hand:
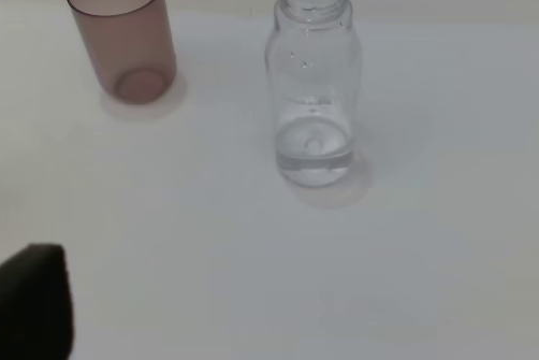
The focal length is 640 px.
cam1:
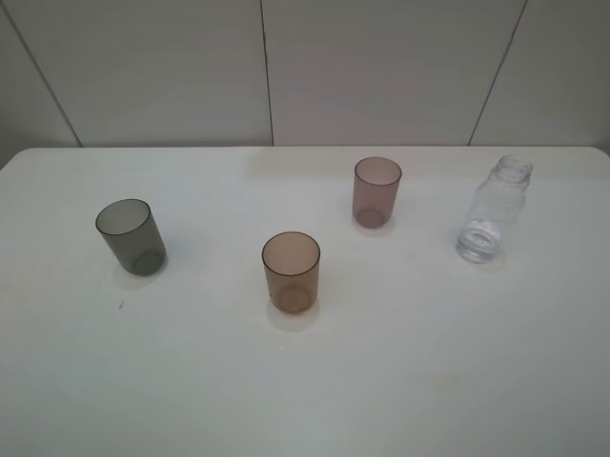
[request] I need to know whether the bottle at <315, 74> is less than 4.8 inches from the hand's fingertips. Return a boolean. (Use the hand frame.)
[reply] False
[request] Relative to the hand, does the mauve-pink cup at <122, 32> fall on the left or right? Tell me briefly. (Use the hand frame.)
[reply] From what I can see, left.
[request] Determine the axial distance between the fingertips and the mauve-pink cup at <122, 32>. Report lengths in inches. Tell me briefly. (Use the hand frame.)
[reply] 14.2 inches or so.
